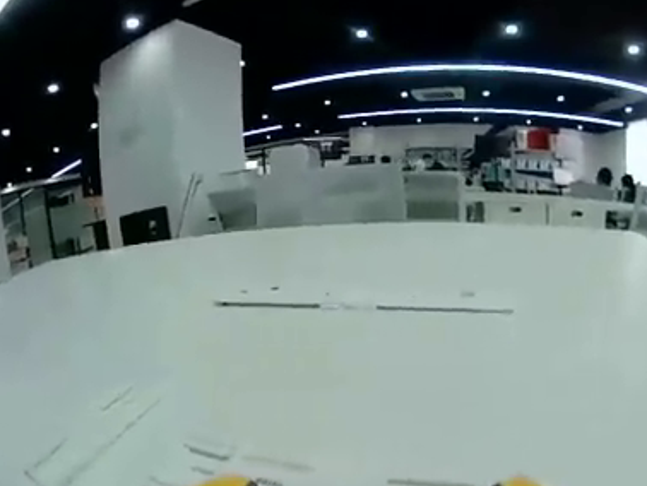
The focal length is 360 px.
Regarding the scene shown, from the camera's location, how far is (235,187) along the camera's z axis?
2409 mm

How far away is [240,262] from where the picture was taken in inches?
23.58

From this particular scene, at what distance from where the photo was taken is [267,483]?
122mm

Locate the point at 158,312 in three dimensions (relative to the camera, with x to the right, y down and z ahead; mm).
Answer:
(-191, 71, 378)

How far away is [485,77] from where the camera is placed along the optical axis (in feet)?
15.688

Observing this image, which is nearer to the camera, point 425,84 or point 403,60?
point 403,60

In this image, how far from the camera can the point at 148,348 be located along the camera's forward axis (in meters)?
0.279

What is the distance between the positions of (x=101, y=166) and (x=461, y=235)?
314.0 centimetres

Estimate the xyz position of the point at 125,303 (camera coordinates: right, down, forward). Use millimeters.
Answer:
(-272, 69, 437)

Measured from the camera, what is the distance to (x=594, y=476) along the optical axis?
0.090 meters

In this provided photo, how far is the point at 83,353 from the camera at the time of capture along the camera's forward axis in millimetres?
280

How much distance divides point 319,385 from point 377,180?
3.061ft

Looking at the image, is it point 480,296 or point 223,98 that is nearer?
point 480,296

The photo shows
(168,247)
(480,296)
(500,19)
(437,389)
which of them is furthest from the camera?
(500,19)

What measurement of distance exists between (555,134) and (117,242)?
20.262 ft

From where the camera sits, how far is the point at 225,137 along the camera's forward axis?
3.116 metres

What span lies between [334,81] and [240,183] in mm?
3256

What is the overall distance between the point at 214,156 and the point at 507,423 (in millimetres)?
3148

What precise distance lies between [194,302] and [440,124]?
5884 millimetres

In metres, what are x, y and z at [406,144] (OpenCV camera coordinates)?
(1.314, -1.665, 5.726)

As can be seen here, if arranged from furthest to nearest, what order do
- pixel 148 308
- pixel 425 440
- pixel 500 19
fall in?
pixel 500 19 > pixel 148 308 > pixel 425 440

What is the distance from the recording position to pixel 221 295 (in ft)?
1.345

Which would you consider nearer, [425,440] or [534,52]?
[425,440]
